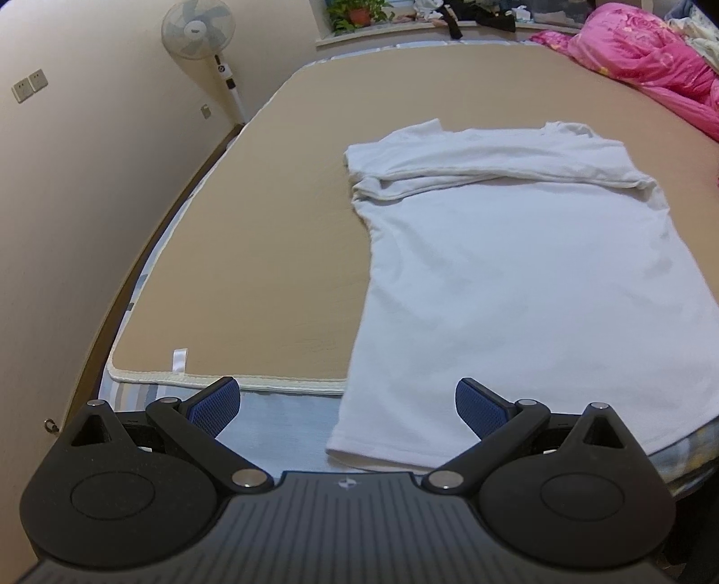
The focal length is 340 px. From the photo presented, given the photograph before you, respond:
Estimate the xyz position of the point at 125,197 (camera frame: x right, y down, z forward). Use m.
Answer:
(-1.077, -0.504, 1.306)

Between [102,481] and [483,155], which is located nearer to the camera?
[102,481]

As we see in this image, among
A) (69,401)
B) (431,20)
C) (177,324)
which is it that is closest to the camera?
(177,324)

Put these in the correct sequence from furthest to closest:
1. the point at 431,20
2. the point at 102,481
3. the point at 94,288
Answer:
the point at 431,20, the point at 94,288, the point at 102,481

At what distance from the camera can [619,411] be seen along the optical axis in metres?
0.21

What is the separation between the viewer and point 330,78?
1021 millimetres

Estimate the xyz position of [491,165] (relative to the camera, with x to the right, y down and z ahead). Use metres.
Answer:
(0.207, -0.196, 0.426)

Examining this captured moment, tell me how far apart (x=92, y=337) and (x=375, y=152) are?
1375 mm

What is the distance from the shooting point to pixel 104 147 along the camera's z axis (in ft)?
3.72

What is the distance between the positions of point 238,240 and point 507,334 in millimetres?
385

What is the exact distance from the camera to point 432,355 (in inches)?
11.62

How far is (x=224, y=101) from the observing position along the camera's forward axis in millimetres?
1874

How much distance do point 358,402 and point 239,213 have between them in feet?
1.30

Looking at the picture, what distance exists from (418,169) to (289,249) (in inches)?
8.36

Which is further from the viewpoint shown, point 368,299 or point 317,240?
point 317,240

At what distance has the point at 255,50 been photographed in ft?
5.43

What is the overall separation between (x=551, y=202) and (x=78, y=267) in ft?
5.17

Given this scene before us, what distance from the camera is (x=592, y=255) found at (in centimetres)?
31.3

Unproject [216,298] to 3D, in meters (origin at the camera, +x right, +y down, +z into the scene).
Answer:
(-0.169, -0.003, 0.409)

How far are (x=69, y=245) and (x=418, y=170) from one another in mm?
1386

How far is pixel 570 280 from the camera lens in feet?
0.99

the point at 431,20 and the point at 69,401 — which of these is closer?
the point at 69,401

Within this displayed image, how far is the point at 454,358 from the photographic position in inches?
11.36
